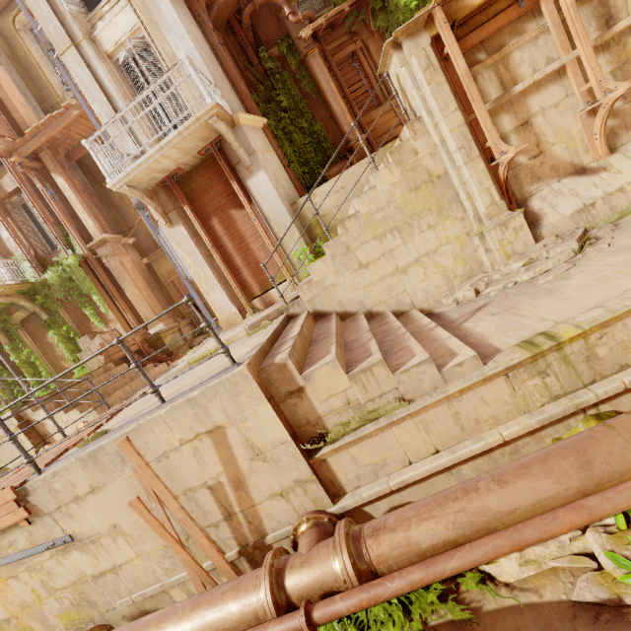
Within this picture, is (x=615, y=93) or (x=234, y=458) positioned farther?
(x=615, y=93)

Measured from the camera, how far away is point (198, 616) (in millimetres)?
3482

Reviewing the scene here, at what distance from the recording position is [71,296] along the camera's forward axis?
13.9 metres

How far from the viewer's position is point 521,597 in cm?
312

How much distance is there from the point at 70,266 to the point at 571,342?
16.2m

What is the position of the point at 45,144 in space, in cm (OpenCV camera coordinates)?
(-1067, -677, 1248)

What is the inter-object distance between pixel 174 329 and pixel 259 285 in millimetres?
6517

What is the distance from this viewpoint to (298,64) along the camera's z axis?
375 inches

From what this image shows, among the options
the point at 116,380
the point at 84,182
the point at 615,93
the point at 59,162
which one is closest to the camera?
the point at 615,93

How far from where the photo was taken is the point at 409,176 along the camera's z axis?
5.89 metres

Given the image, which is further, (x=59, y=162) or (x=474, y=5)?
(x=59, y=162)

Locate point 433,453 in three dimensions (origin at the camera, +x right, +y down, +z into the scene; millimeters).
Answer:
(1382, 1613, 3701)

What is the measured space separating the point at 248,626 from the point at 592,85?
8964mm

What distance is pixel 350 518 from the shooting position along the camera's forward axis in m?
3.64

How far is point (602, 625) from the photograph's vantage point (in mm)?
2643

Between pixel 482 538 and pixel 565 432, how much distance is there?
1690mm

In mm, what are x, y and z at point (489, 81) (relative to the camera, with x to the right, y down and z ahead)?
(3087, -4155, 5598)

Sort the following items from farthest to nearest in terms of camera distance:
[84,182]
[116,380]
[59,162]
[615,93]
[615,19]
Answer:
[84,182], [59,162], [116,380], [615,19], [615,93]

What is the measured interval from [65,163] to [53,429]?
35.5 feet

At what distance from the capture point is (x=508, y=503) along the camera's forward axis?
290cm

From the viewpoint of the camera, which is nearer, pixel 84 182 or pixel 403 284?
pixel 403 284

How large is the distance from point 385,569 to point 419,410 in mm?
1565

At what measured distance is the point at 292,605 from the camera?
3.23 meters
